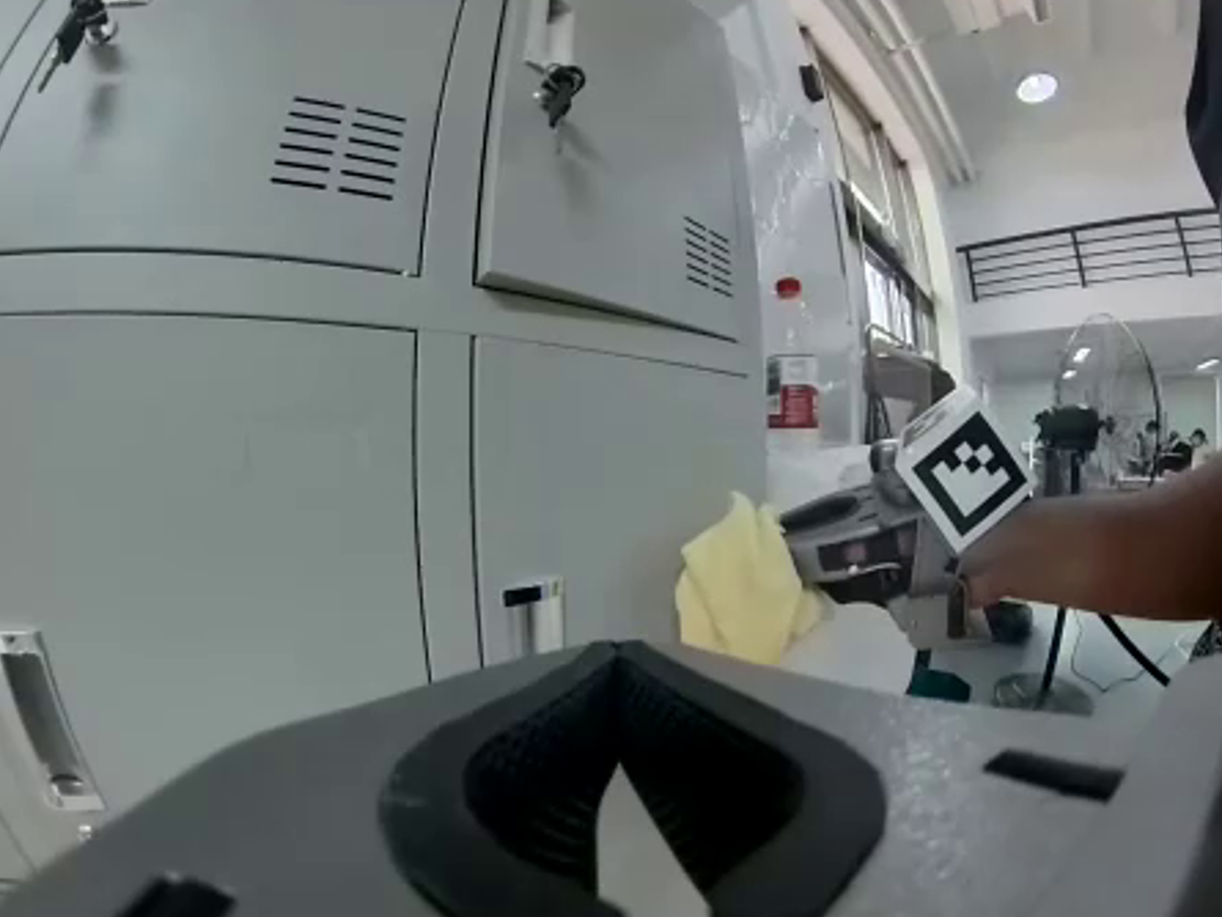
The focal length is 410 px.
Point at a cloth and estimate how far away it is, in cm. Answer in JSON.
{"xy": [742, 599], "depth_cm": 25.6}
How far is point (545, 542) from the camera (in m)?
0.255
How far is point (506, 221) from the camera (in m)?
0.226
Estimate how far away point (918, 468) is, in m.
0.202
